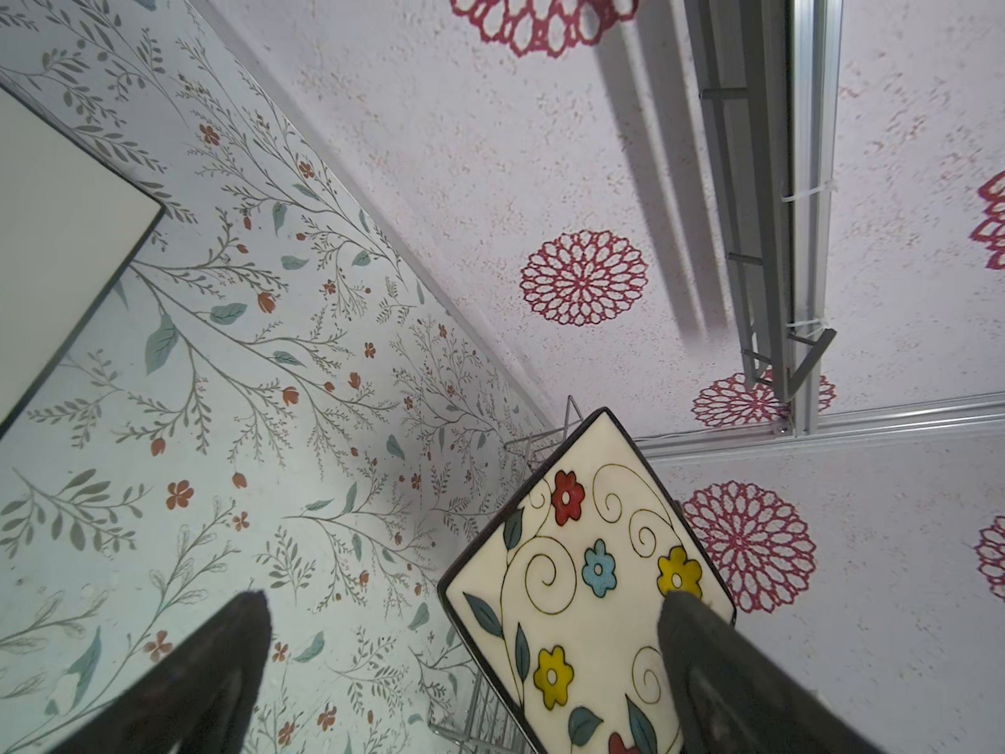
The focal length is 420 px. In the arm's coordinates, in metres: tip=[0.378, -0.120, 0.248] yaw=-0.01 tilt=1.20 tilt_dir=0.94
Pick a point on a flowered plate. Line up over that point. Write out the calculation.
Flowered plate: at (553, 592)
Going straight down, the gripper lands at: (62, 589)
Offset right in the picture ≈ 0.229 m
Offset up in the picture ≈ -0.010 m
Picture right, in the arm's axes = (cos(yaw), sin(yaw)) = (cos(-0.01), sin(-0.01)) = (1.000, -0.010)
Picture up, in the arm's axes = (-sin(yaw), cos(yaw)) = (0.010, 1.000)
Move = offset right · picture right + offset up · picture up = 0.229 · (1.000, -0.010) + (-0.010) · (0.010, 1.000) = (0.229, -0.012) m
Goal = tip + move = (0.378, -0.120) + (0.229, -0.012) = (0.607, -0.132) m
Length of the move = √(0.229² + (-0.012)²) = 0.229 m
Lined up before the move (within 0.02 m)? 0.229 ≥ 0.02, so no
